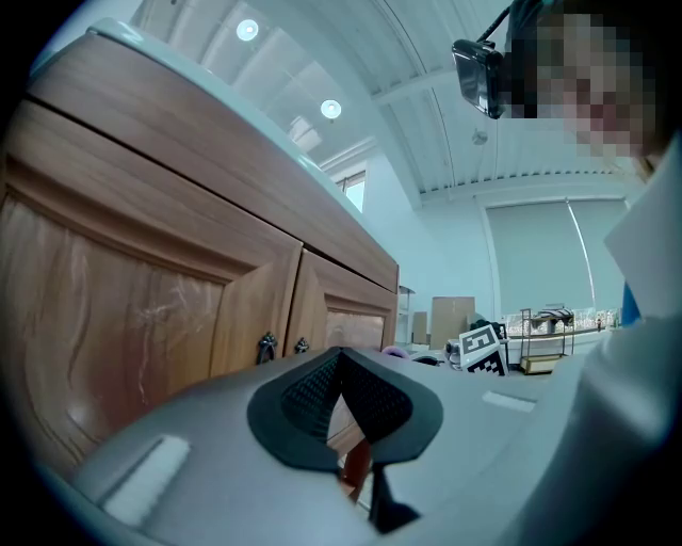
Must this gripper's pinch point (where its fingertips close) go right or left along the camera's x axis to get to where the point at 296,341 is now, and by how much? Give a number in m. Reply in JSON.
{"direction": "left", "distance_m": 0.047}

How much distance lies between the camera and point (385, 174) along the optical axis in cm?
366.0

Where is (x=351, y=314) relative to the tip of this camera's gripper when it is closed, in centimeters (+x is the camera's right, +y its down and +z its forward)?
(0.5, 0.8, 10.3)

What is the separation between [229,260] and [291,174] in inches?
3.82

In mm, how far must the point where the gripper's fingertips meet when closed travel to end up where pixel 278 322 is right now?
59

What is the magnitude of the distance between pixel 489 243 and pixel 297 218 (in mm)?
3017

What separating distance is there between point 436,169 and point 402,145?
76.4 centimetres

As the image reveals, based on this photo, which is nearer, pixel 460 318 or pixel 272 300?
pixel 272 300

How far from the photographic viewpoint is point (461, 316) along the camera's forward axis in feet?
6.321

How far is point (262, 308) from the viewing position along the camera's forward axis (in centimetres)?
11.0

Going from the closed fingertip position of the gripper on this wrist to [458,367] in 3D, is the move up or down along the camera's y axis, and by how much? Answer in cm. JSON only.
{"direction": "down", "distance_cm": 9.7}

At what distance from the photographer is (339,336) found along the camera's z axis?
191mm

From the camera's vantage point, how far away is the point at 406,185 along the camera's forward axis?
2.364 meters

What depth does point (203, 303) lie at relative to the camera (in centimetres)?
8.2

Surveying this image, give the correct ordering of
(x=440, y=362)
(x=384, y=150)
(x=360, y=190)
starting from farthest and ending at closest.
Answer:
(x=360, y=190) → (x=384, y=150) → (x=440, y=362)

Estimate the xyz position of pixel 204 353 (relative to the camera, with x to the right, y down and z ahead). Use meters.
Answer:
(-0.088, 0.054, 0.077)

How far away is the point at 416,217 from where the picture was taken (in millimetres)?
2873

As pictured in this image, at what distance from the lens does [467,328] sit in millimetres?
1824

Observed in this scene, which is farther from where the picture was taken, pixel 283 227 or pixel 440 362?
pixel 440 362

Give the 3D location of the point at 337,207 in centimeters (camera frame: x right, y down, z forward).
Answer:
(-0.5, -7.6, 19.1)

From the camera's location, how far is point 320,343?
0.157 metres

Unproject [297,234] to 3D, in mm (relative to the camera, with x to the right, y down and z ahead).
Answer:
(-39, -31, 141)

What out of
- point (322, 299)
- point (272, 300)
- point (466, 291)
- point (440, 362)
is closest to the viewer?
point (272, 300)

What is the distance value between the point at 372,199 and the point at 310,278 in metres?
3.982

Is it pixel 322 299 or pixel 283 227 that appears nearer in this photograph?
pixel 283 227

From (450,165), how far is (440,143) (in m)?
0.467

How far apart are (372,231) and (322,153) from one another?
5.850m
